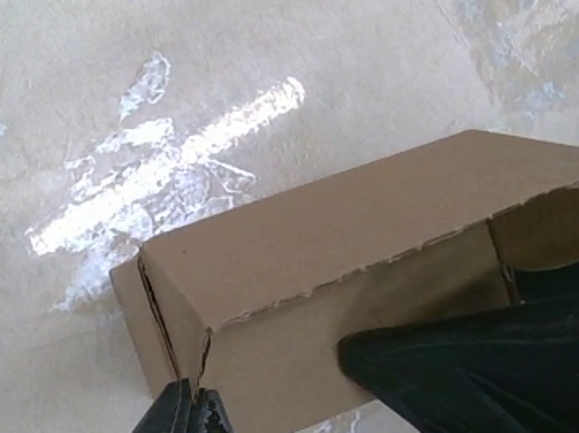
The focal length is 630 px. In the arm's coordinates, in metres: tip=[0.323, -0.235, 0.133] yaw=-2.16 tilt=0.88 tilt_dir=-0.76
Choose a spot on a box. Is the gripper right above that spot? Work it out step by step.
Box: at (240, 301)
Going straight down, the gripper lands at: (147, 358)
Gap right in the image ≈ 0.007 m
Gap up in the image ≈ 0.022 m
Image right, in the arm's axes = (cos(yaw), sin(yaw)) = (cos(-2.16), sin(-2.16)) = (-0.556, -0.831)
Image up, in the arm's axes = (-sin(yaw), cos(yaw)) = (0.831, -0.556)
Move = gap right * image right + gap up * image up = 0.007 * (-0.556, -0.831) + 0.022 * (0.831, -0.556) = (0.014, -0.018) m
New position = tip + move = (0.323, -0.235) + (0.014, -0.018) = (0.337, -0.253) m
Length of the move = sqrt(0.014^2 + (-0.018)^2) = 0.023 m
Lined up (within 0.02 m)? 0.023 >= 0.02, so no
